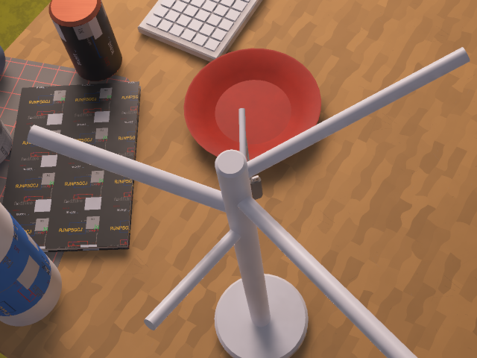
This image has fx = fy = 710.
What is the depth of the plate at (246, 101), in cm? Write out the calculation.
Physical size ~ 17.4 cm
Edge pixels: (190, 132), (307, 69)
Size in pixels = sqrt((307 - 190)**2 + (132 - 69)**2) = 133 px
Distance = focal length * physical size / size in pixels = 710 * 17.4 / 133 = 92.9 cm
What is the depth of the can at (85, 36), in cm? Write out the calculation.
Physical size ~ 6.4 cm
Edge pixels: (64, 45), (111, 27)
Size in pixels = sqrt((111 - 64)**2 + (45 - 27)**2) = 50 px
Distance = focal length * physical size / size in pixels = 710 * 6.4 / 50 = 90.9 cm
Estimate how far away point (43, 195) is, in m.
0.875
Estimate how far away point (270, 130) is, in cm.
90.0
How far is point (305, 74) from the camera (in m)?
0.915
